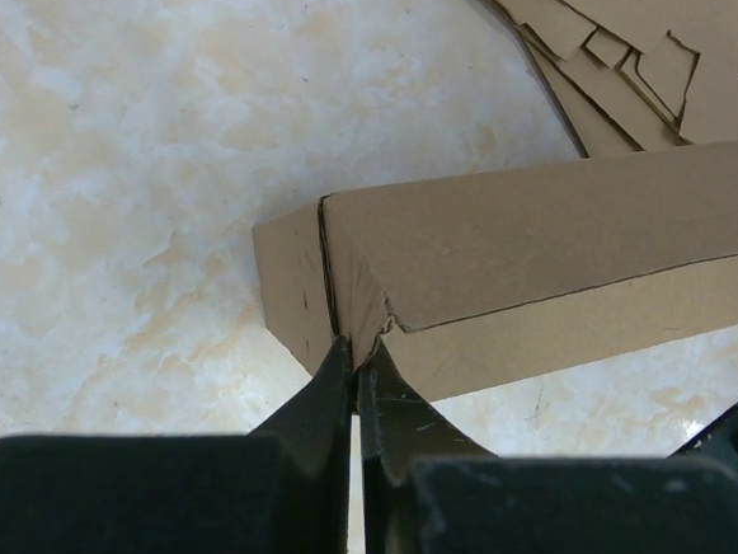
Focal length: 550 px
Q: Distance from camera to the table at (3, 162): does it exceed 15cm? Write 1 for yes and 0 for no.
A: 1
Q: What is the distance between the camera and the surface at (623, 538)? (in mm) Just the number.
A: 31
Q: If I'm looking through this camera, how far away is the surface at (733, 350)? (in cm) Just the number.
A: 43.4
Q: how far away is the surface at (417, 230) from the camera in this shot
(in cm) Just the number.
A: 15.7
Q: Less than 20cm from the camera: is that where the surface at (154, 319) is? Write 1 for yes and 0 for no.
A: 0
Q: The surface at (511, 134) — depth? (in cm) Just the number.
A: 37.2
